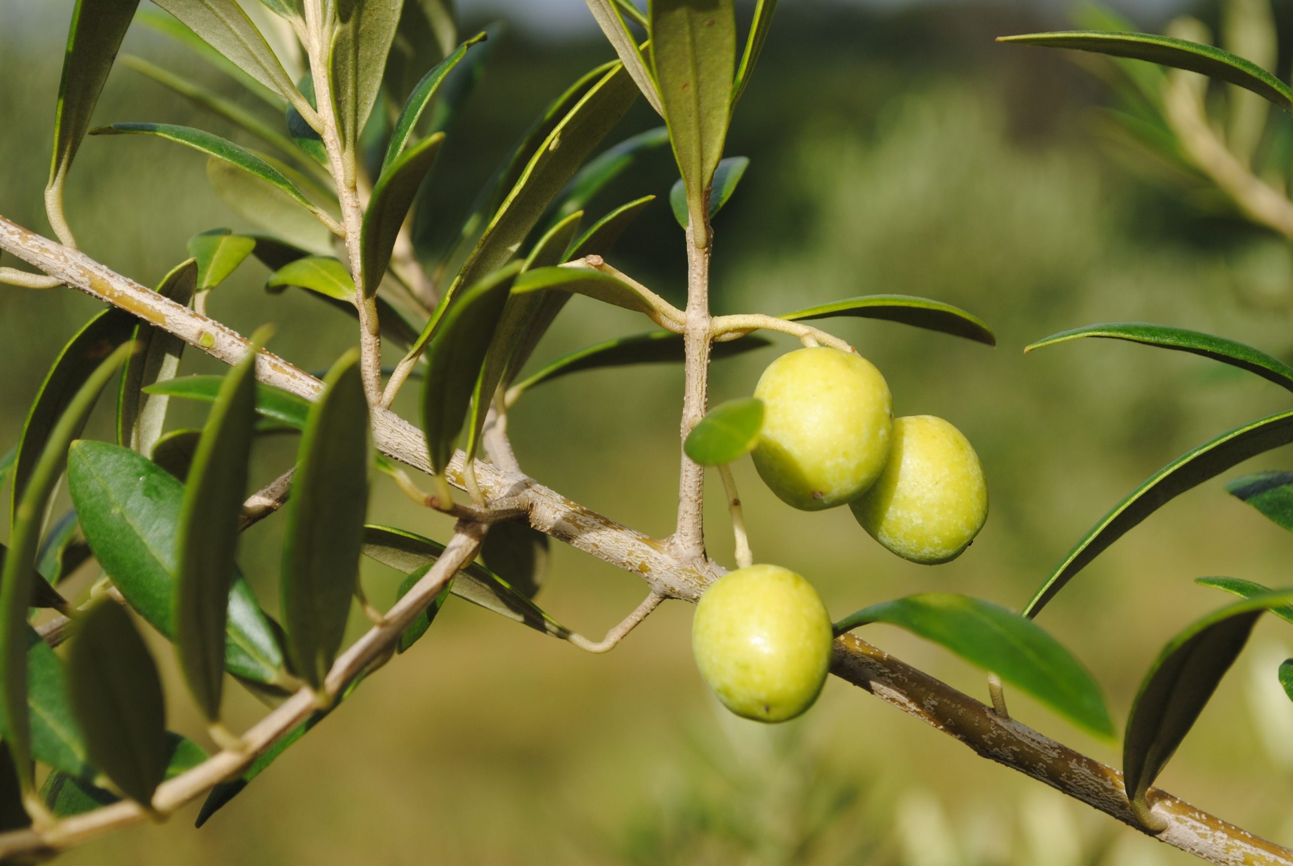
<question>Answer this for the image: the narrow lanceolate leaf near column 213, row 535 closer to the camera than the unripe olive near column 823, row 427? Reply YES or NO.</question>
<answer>YES</answer>
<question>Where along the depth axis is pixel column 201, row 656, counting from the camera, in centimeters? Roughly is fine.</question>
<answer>13 cm</answer>
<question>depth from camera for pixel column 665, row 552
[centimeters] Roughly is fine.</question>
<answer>18 cm</answer>
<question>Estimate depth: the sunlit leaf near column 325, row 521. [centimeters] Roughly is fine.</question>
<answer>14 cm</answer>
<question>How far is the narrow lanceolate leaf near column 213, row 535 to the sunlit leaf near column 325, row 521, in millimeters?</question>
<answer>13 mm</answer>
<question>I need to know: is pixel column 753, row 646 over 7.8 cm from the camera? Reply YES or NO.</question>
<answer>YES</answer>
